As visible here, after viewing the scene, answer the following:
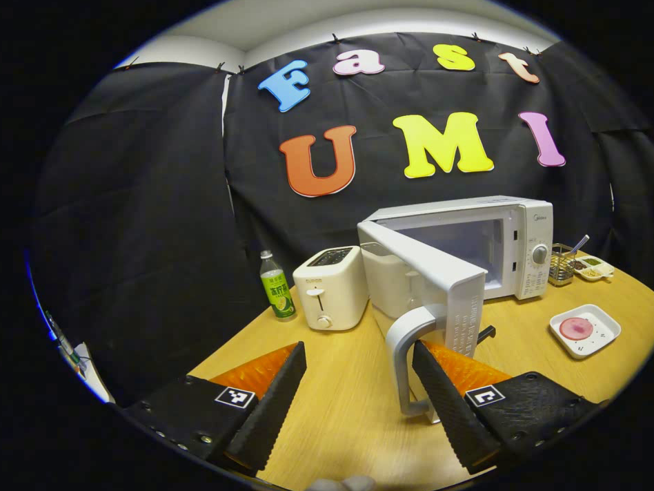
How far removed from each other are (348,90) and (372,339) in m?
0.950

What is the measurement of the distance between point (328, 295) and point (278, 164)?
2.049 ft

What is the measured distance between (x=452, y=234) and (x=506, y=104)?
74.6 centimetres

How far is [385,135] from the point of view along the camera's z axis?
677mm

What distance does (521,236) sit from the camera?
0.295 meters

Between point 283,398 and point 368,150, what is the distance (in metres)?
0.793

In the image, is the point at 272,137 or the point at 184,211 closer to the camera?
the point at 184,211

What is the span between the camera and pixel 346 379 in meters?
0.279

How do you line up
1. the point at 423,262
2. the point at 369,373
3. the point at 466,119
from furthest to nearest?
the point at 466,119 > the point at 369,373 > the point at 423,262

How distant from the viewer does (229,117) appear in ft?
2.546

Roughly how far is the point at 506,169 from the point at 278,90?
3.299 ft

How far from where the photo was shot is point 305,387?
27.5 cm

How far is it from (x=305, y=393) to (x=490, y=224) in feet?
1.696

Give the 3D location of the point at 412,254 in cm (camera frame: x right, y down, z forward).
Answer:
(6.8, 0.8, 16.7)

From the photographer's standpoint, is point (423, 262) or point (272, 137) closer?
point (423, 262)

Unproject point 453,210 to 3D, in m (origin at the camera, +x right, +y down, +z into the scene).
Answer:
(0.219, -0.072, 0.335)

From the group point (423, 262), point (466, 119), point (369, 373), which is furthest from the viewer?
point (466, 119)

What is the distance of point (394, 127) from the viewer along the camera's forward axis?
662 millimetres

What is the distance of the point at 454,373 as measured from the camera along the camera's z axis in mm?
82

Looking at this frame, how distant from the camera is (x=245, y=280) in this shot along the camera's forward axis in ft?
2.691

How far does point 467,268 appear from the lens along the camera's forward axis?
4.42 inches

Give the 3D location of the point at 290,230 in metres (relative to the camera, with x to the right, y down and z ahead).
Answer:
(-0.136, -0.060, 0.810)

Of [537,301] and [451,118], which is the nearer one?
[537,301]
